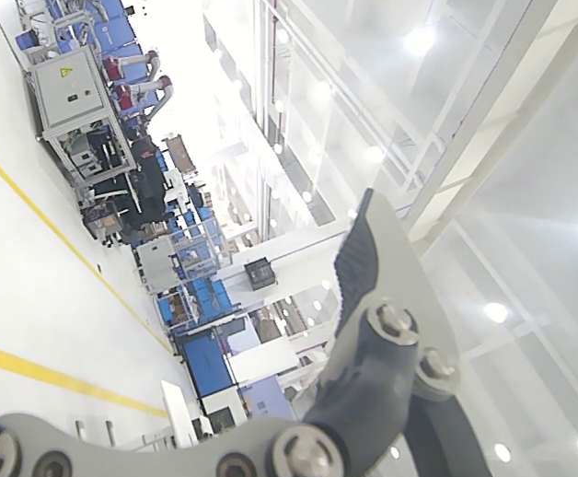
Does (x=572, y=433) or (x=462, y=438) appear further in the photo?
(x=572, y=433)

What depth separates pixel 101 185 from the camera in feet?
15.62

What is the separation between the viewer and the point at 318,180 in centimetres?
828.5

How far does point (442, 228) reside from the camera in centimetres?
651.8

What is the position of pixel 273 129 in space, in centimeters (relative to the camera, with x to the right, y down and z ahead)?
(-23.6, -198.2, 816.4)

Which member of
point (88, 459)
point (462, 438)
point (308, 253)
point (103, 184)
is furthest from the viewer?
point (308, 253)

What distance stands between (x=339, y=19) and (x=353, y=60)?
2.016 feet

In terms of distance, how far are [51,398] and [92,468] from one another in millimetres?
2729

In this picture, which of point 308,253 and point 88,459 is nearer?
point 88,459

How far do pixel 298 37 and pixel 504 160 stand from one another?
335.5 cm

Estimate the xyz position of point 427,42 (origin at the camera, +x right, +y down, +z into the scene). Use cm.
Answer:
(151.6, -213.4, 511.7)

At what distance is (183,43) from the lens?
7.22 metres

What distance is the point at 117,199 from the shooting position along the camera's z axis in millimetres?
4942

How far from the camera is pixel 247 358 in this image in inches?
308.76

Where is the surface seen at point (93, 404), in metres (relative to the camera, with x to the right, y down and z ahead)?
(-1.326, 1.179, 2.992)

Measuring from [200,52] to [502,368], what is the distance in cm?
640.3

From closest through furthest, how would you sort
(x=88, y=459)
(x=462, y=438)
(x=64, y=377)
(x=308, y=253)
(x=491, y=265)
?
(x=88, y=459), (x=462, y=438), (x=64, y=377), (x=491, y=265), (x=308, y=253)

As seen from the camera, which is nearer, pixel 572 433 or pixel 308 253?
pixel 572 433

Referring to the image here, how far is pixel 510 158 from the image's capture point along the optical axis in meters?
5.09

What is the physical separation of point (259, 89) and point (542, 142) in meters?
4.43

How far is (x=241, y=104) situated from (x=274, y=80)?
0.83m

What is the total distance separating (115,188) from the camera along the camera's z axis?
15.825ft

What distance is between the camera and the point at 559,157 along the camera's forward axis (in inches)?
187.83
